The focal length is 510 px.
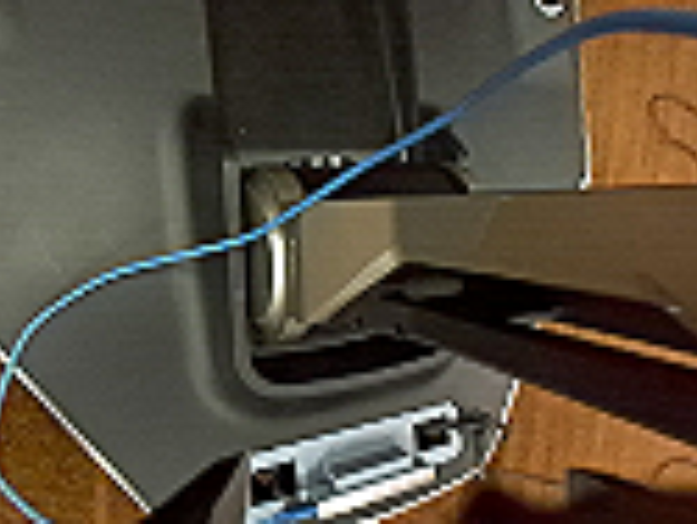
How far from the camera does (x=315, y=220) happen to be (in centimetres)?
28.5

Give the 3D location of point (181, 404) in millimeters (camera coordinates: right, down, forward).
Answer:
(-120, 102, 356)

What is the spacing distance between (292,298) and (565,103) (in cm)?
40.6

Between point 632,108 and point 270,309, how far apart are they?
0.997 metres

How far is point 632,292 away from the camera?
149 mm

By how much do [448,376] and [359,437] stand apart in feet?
0.342

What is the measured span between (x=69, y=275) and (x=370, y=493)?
0.905 ft

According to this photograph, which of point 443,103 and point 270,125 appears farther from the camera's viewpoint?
point 443,103

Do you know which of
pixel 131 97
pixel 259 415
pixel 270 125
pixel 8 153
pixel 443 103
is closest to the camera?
pixel 8 153

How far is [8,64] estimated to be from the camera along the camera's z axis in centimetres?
31.5

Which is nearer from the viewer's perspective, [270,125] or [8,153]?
[8,153]

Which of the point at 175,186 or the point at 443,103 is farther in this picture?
the point at 443,103

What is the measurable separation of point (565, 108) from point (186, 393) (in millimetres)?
472

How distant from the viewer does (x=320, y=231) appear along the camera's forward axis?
0.928 ft

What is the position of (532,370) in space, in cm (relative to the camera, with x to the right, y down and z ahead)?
(6.7, 4.0, 18.9)

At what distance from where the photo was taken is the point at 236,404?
37.3cm

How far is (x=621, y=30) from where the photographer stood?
4.88 inches

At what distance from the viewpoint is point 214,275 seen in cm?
35.1

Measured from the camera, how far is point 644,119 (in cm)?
105.4

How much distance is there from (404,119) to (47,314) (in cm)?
33.6

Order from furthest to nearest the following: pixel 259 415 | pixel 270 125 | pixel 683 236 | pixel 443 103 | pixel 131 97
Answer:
pixel 443 103 > pixel 270 125 > pixel 259 415 > pixel 131 97 > pixel 683 236

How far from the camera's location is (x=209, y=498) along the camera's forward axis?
0.096 metres

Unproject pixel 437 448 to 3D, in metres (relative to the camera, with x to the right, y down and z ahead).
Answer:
(0.080, 0.170, 0.464)
